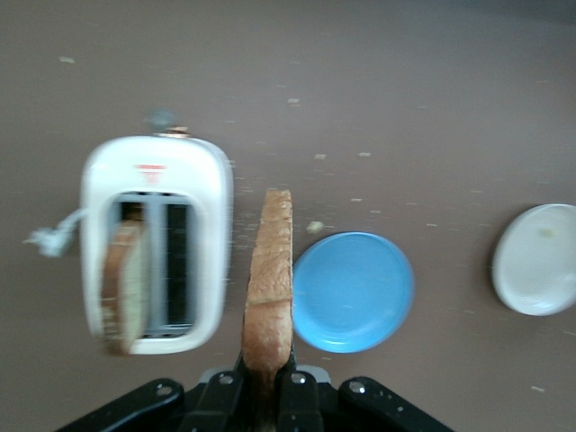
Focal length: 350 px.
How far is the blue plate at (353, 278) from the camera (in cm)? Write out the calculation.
Actual span ≈ 19.6 cm
Edge pixels: (353, 232), (353, 352)
Span in the image = 352 - 232 = 120 px
Depth = focal length * actual span / span in the image = 350 * 19.6 / 120 = 57.2 cm
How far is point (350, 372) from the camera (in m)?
0.593
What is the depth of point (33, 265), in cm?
47.0
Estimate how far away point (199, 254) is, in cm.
34.4
